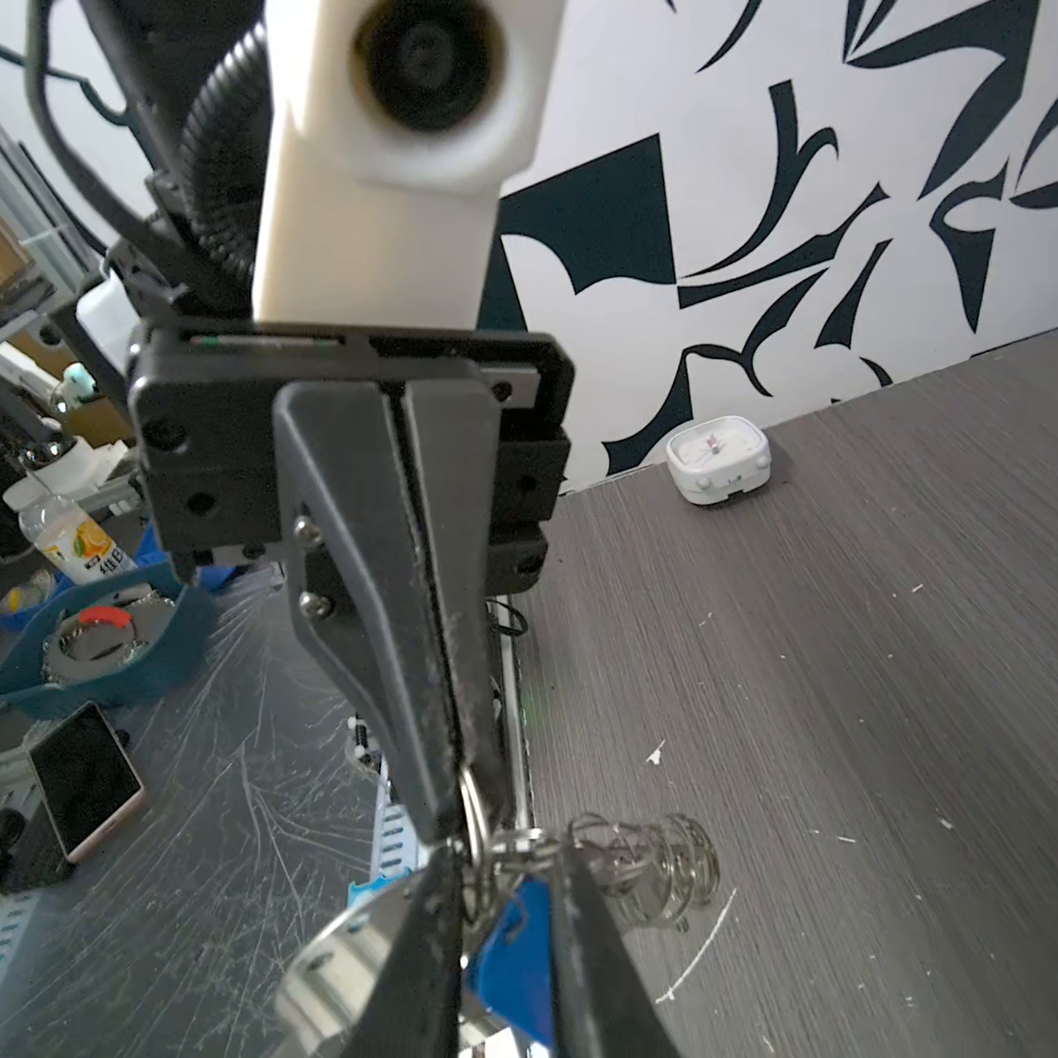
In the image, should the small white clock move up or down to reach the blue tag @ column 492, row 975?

down

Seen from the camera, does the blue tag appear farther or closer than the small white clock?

closer

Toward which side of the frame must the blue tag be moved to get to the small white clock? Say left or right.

right

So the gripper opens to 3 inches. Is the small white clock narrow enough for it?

no

